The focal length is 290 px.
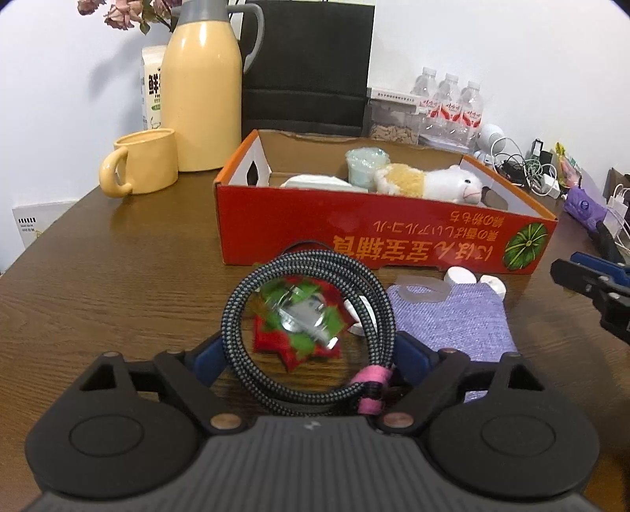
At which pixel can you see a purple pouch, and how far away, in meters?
(453, 319), 0.194 meters

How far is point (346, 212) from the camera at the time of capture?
211 mm

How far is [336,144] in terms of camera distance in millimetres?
397

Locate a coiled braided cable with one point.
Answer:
(303, 276)

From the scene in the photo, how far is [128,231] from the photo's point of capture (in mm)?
275

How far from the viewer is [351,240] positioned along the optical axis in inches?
8.89

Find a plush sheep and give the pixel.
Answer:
(429, 185)

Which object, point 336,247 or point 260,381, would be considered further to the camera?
point 336,247

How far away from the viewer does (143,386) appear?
0.271 ft

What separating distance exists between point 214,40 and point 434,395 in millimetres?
488

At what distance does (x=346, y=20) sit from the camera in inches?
16.18

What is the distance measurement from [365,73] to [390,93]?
67 millimetres

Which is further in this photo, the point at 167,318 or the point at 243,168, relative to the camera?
the point at 243,168

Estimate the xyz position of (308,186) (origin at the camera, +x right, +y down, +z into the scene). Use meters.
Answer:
(-0.006, -0.096, 0.360)

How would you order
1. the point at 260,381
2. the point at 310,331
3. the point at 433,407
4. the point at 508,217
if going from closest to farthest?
the point at 433,407
the point at 260,381
the point at 310,331
the point at 508,217

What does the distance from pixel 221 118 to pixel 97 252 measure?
0.920ft

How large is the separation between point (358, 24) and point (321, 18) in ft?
0.233

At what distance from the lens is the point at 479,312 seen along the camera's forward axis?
0.194 meters

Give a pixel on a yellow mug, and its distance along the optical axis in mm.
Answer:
(142, 167), 336 mm

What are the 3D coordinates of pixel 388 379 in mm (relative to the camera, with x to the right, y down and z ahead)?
(37, 56, 132)

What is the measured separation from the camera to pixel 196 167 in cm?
42.0

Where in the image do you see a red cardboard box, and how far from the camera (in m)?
[378, 232], 0.223 m
